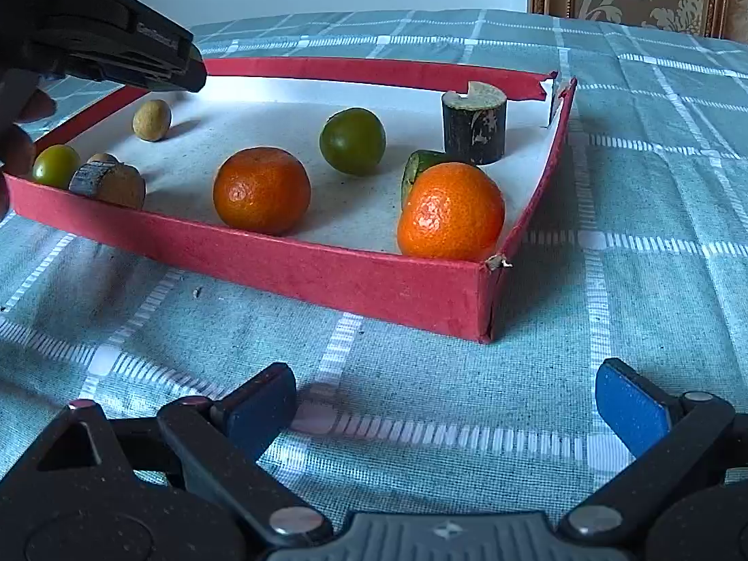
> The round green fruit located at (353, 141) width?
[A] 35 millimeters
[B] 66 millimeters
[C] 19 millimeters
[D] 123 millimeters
[A] 35 millimeters
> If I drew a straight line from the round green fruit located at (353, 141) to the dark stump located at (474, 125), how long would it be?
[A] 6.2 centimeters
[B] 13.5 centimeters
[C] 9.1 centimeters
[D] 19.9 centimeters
[A] 6.2 centimeters
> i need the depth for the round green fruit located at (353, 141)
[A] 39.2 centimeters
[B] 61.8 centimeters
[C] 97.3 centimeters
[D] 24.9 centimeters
[D] 24.9 centimeters
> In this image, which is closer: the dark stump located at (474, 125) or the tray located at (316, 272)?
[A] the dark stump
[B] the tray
[B] the tray
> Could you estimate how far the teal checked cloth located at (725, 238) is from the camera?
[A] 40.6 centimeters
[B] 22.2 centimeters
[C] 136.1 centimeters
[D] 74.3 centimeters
[B] 22.2 centimeters
